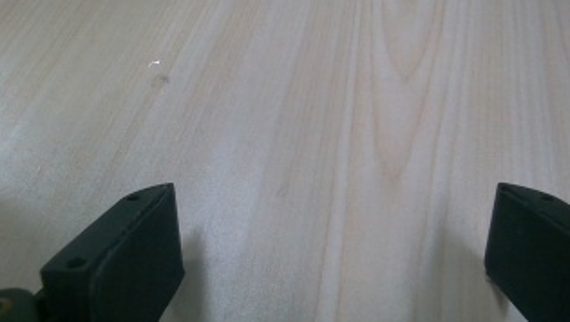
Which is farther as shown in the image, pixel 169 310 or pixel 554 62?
pixel 554 62

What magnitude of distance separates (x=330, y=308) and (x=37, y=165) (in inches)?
3.74

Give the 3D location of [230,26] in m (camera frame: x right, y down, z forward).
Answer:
(-0.020, -0.050, 0.150)

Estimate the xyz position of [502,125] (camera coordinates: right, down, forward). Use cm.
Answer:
(7.0, -1.1, 12.5)

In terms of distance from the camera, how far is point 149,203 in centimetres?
7.6

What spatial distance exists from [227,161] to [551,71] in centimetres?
11.7

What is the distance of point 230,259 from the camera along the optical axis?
0.103 metres

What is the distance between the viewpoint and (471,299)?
96 mm

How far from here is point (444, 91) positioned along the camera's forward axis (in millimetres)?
132

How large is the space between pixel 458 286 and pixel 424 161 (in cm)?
3.8

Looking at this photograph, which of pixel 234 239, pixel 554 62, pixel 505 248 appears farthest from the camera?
pixel 554 62

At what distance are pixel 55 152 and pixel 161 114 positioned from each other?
3.4 centimetres

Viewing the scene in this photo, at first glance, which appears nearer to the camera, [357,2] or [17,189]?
[17,189]

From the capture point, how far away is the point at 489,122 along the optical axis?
125 mm

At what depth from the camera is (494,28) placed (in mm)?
149

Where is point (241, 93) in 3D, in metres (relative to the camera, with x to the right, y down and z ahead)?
(-0.014, -0.022, 0.133)

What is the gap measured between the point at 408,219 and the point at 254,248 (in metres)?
0.043

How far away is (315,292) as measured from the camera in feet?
0.320

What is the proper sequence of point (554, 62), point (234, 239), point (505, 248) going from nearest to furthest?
point (505, 248) < point (234, 239) < point (554, 62)

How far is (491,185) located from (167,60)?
11.4 cm

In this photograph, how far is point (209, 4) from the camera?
15.7 cm

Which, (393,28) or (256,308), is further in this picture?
(393,28)

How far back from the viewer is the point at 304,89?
5.26 inches
